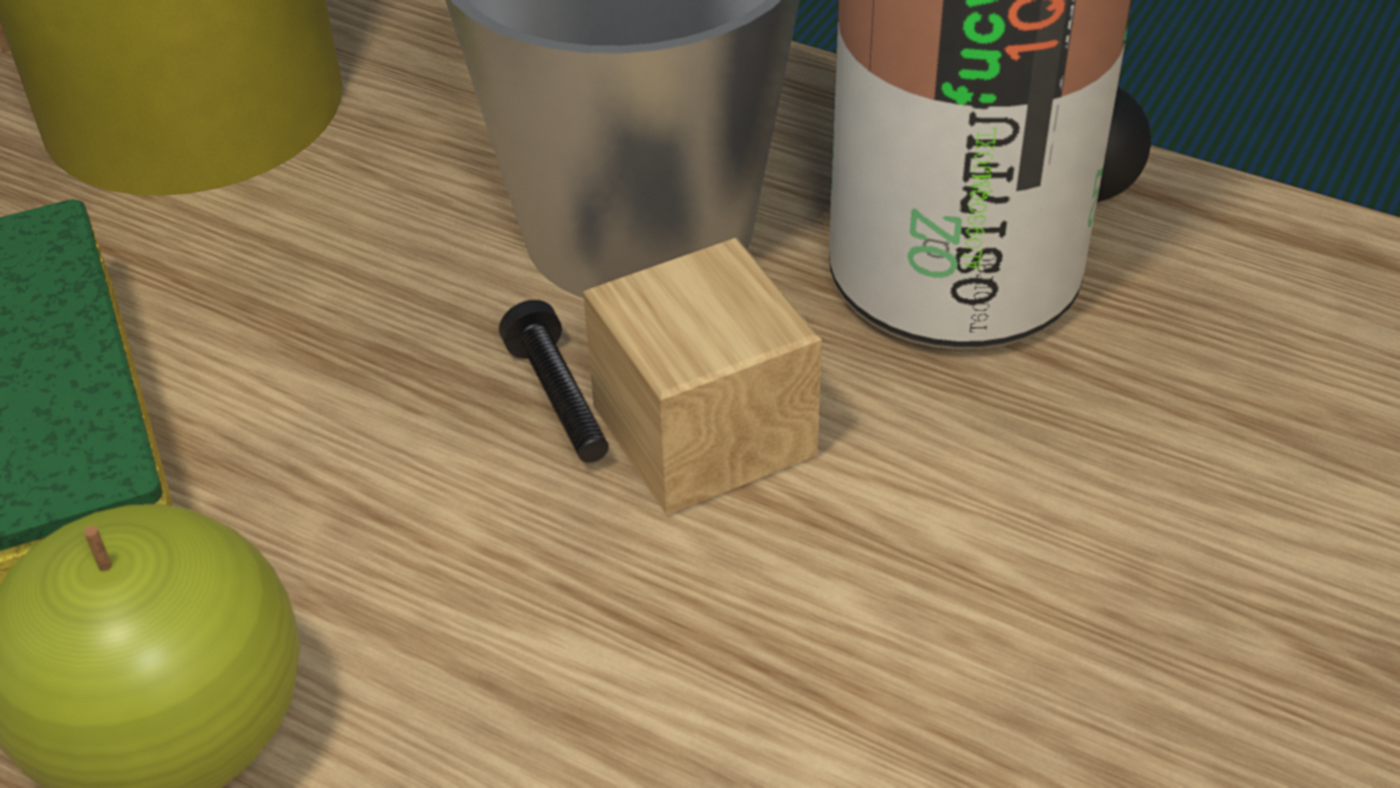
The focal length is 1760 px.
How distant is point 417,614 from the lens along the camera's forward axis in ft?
1.273

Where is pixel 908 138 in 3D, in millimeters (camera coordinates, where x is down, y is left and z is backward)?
(-58, -47, -399)

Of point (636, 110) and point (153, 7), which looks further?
point (153, 7)

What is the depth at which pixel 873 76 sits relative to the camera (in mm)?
396

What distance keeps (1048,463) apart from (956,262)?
0.172 feet

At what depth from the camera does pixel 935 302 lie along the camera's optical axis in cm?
42.8

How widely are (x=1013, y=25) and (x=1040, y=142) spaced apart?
3.4 cm

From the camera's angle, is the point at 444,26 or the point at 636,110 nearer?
the point at 636,110

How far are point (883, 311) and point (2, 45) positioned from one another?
0.296 meters

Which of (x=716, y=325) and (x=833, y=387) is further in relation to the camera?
(x=833, y=387)

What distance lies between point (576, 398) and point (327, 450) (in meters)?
0.062

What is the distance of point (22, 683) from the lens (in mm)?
320

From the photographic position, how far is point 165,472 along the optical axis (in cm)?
42.0

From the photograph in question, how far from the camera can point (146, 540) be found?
0.333 meters

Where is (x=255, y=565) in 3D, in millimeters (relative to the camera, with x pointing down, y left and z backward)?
(33, 87, -343)

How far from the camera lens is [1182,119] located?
6.473ft

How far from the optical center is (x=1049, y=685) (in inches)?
14.61

